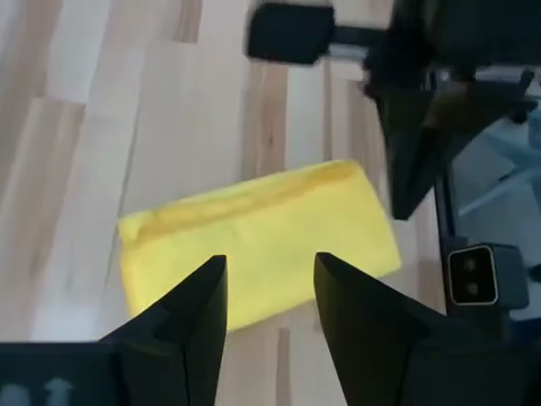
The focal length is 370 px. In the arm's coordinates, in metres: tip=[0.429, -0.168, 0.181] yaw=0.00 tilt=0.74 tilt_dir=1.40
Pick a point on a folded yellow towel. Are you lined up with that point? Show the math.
Folded yellow towel: at (260, 239)
Going straight down, the gripper lands at: (212, 318)
Offset right in the picture ≈ 0.033 m
Offset up in the picture ≈ 0.055 m
Picture right, in the arm's axes = (cos(yaw), sin(yaw)) = (cos(0.00), sin(0.00)) = (1.000, 0.000)
Picture up, in the arm's axes = (-sin(yaw), cos(yaw)) = (0.000, 1.000)
Move = offset right × picture right + offset up × picture up = 0.033 × (1.000, 0.000) + 0.055 × (0.000, 1.000) = (0.033, 0.055) m
Goal = tip + move = (0.429, -0.168) + (0.033, 0.055) = (0.462, -0.113) m
Distance to move = √(0.033² + 0.055²) = 0.064 m
Lined up (within 0.02 m)? 0.064 ≥ 0.02, so no
